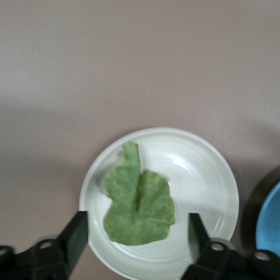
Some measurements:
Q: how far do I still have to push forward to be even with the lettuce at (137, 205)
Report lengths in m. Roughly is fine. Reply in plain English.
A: Along where the gripper points, the separation between its tips and the lettuce at (137, 205) is 0.11 m.
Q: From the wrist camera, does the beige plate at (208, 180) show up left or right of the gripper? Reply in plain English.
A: Relative to the gripper, the beige plate at (208, 180) is on the right.
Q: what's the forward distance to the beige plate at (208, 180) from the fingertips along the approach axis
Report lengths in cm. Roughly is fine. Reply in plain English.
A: The remaining forward travel before the fingers are even with the beige plate at (208, 180) is 13 cm.
